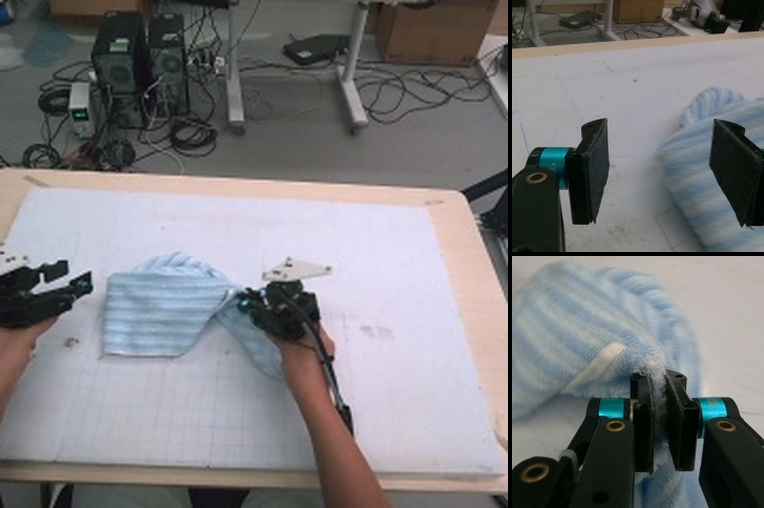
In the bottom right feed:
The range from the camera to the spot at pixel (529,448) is 5.9in.
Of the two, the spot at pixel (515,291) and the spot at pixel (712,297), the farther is the spot at pixel (515,291).
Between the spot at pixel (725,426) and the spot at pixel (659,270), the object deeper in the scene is the spot at pixel (659,270).
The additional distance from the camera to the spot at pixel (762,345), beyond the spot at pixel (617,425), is 4.7in.
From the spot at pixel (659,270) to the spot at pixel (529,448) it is 9.8in.
